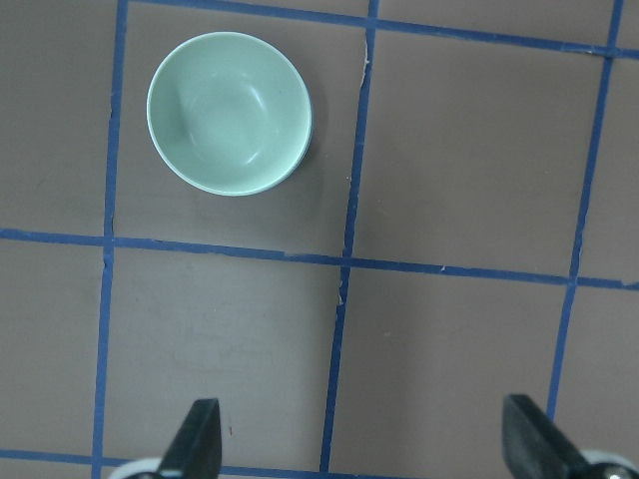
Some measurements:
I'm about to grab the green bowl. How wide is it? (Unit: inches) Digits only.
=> 5.5
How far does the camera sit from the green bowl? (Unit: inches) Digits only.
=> 17.6
